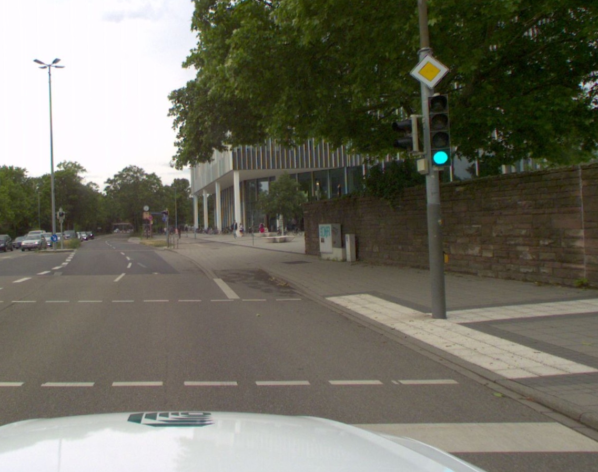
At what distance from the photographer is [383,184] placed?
55.0ft

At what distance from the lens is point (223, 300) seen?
424 inches

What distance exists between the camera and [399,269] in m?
15.6

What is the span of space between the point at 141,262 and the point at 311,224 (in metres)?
8.03

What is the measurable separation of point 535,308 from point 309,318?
340 cm

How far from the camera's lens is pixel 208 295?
11511 millimetres

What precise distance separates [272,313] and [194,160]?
9.92 metres

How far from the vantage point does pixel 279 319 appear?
8523mm

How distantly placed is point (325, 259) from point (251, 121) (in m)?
6.11

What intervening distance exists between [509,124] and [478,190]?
2.25 m

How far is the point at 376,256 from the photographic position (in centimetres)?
1808

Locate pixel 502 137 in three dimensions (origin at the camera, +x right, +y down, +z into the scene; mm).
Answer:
(5147, -2642, 15611)

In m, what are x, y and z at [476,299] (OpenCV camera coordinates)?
(2.92, 1.10, 10.22)

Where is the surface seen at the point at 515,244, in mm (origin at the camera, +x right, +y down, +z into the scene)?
(4362, 160, 12611)

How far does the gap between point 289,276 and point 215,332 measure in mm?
7891

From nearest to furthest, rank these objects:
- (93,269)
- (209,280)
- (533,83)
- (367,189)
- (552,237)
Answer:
(552,237), (209,280), (367,189), (93,269), (533,83)

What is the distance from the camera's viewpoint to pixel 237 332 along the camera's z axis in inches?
290

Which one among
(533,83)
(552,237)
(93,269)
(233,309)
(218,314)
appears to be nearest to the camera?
(218,314)

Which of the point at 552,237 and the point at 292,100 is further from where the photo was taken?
the point at 292,100

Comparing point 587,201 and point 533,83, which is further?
point 533,83

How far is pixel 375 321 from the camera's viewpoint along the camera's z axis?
8.66 metres

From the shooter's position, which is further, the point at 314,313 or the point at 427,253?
the point at 427,253

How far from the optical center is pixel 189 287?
1288 centimetres
